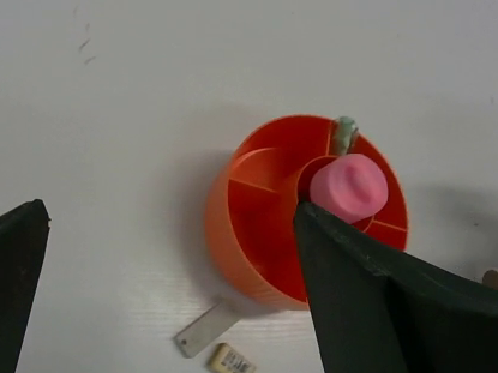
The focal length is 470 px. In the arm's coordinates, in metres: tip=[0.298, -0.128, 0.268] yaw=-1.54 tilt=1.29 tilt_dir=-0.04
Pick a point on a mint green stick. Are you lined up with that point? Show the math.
Mint green stick: pixel (345, 133)
Going straight down, the gripper lands at: (102, 302)
Offset right in the picture ≈ 0.173 m
Offset up in the picture ≈ 0.120 m
Picture right, in the arm's axes = (cos(yaw), sin(yaw)) = (cos(-1.54), sin(-1.54)) = (0.031, -1.000)
Picture up, in the arm's axes = (-sin(yaw), cos(yaw)) = (1.000, 0.031)
Move = offset right * picture right + offset up * picture up = 0.173 * (0.031, -1.000) + 0.120 * (1.000, 0.031) = (0.125, -0.169) m
New position = tip + move = (0.298, -0.128) + (0.125, -0.169) = (0.423, -0.297) m
Distance to move = sqrt(0.125^2 + (-0.169)^2) = 0.210 m
Lined up (within 0.02 m)? 0.210 >= 0.02, so no
